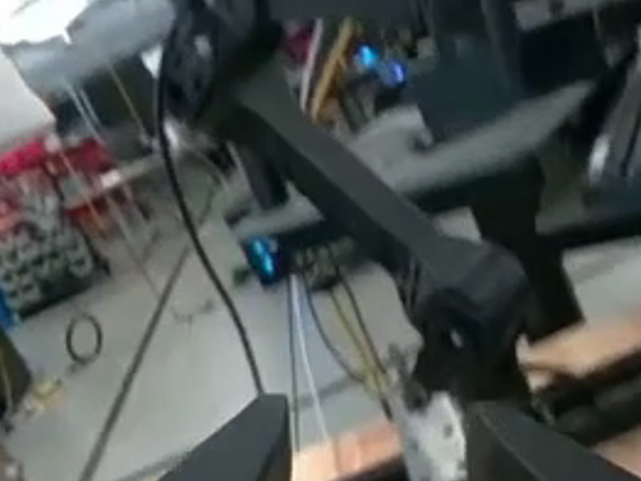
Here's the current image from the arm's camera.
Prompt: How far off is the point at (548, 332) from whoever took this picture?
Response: Around 0.847 m.

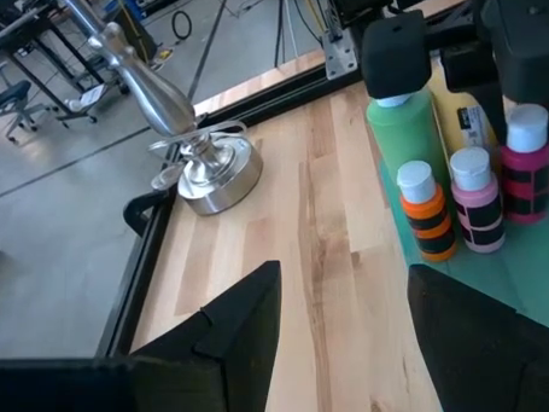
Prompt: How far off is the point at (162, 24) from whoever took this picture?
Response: Around 4.940 m.

